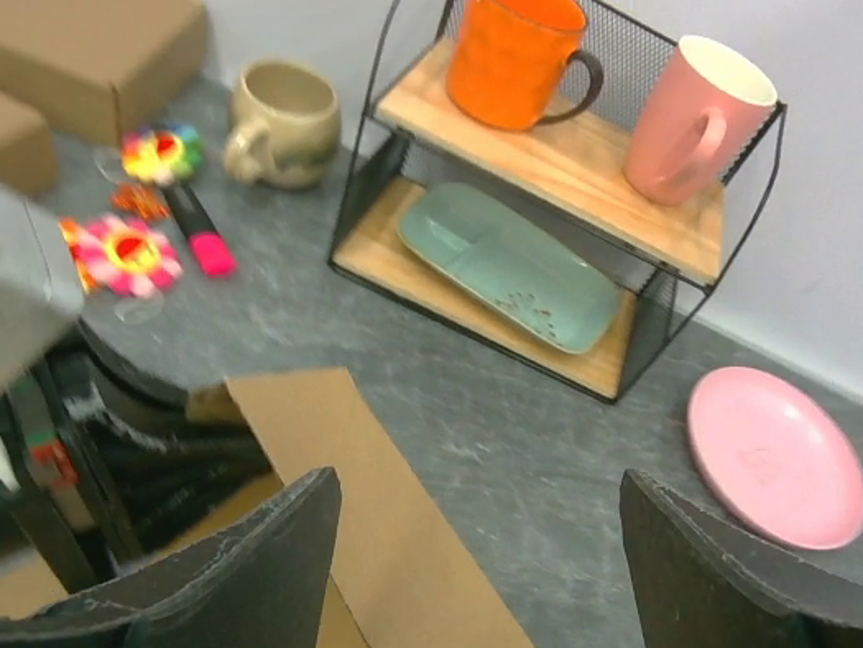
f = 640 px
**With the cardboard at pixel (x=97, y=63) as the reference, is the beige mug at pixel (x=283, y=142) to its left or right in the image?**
Right

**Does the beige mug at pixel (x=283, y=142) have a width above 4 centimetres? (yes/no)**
Yes

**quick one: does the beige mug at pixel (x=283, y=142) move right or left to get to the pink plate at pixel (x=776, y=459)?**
Right

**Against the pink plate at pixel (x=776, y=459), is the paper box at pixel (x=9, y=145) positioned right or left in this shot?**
Left

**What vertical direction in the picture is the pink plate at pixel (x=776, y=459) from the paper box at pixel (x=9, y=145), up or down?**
Down

